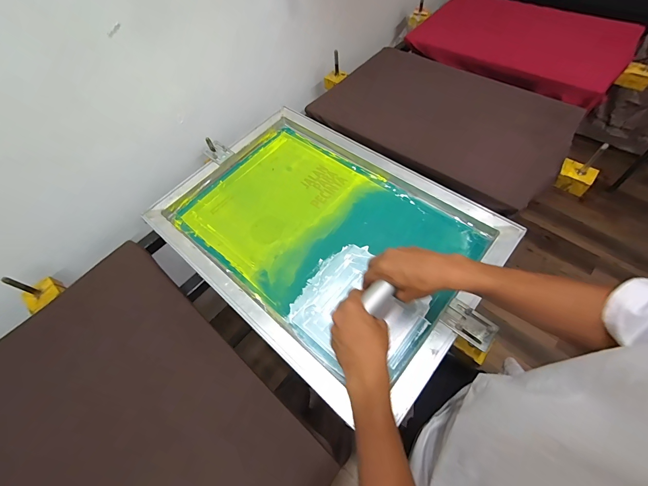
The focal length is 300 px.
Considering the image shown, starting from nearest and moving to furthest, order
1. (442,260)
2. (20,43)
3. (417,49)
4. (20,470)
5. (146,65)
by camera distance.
(442,260) < (20,470) < (20,43) < (146,65) < (417,49)

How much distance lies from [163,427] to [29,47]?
2.484 ft

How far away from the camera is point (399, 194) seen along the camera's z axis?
0.662 metres

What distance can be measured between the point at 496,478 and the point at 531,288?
202mm

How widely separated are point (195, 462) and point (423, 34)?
1473 mm

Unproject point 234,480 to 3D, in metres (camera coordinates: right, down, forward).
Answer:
(-0.130, 0.345, 0.429)

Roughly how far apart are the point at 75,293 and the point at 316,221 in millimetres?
508

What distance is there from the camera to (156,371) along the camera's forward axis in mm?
541

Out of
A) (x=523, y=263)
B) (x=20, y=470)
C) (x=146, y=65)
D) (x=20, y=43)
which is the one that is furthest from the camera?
(x=523, y=263)

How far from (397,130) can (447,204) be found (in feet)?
1.190

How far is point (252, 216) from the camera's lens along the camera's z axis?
671mm

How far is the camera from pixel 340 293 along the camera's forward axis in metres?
0.562

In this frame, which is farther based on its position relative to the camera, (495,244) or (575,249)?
(575,249)

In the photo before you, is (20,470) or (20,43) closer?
(20,470)

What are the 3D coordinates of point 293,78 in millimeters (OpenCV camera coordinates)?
(-100, -535, 960)

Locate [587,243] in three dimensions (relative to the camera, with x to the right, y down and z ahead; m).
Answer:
(1.350, 0.002, 1.517)

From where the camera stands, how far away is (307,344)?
0.519 metres

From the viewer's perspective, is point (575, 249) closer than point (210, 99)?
No

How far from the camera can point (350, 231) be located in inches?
24.70

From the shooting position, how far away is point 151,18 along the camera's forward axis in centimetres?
67.7

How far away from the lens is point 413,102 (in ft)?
2.929

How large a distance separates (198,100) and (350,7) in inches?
35.82

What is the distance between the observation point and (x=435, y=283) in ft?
1.232
